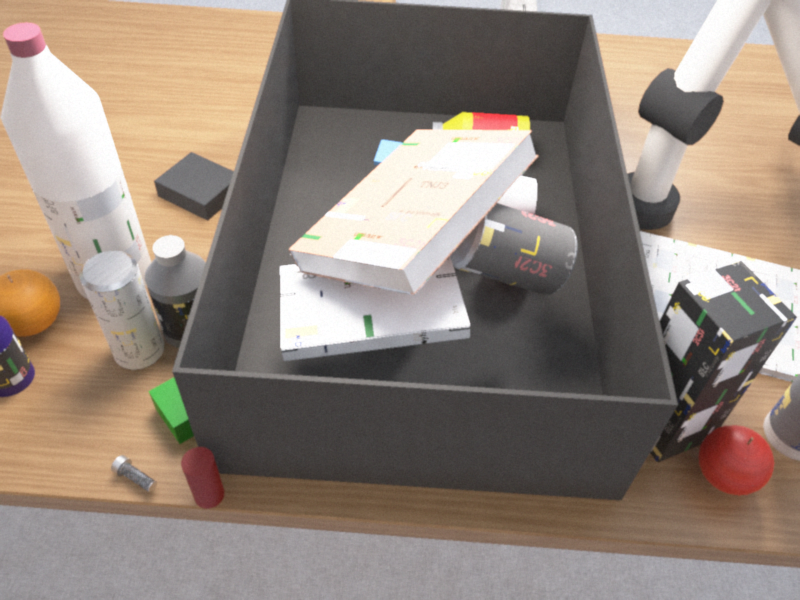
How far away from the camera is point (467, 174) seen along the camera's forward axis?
71.2 centimetres

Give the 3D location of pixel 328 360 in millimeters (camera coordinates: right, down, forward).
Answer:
(-77, 65, 808)

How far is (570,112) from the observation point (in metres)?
1.06

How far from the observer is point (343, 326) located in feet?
2.27

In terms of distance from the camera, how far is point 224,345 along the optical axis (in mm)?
740

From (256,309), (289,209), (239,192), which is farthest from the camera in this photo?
(289,209)

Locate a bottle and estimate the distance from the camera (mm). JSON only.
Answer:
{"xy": [173, 285], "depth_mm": 745}

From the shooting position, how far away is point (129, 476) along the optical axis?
27.70 inches

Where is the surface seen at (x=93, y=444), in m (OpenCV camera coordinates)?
(-0.302, 0.142, 0.736)

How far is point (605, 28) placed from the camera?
2.64 meters

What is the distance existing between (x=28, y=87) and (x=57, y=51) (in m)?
0.60

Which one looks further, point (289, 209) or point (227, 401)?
point (289, 209)

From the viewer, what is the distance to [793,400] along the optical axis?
720 mm

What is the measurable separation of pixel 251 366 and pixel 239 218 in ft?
0.52

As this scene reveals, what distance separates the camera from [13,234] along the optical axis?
3.011 feet

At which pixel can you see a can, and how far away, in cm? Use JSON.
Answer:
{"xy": [519, 250], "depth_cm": 71.8}

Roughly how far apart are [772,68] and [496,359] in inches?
30.82

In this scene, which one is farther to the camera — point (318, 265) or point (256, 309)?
point (256, 309)

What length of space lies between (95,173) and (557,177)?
23.24 inches
